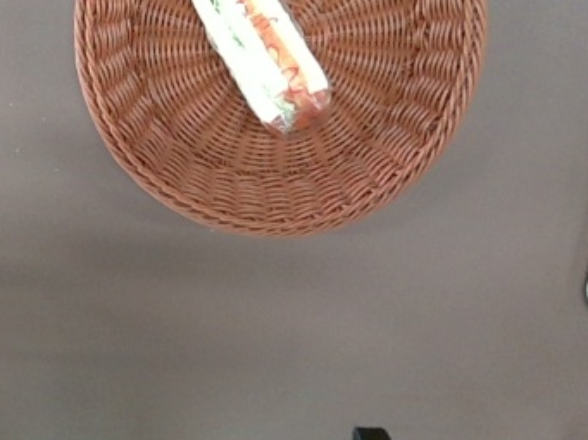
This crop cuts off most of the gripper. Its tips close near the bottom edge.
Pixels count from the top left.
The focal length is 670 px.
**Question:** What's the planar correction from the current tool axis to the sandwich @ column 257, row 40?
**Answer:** right 1.8 in / up 4.9 in

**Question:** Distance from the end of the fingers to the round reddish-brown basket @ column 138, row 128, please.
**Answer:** 15.0 in

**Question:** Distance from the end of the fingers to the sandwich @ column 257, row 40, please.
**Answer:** 12.7 in

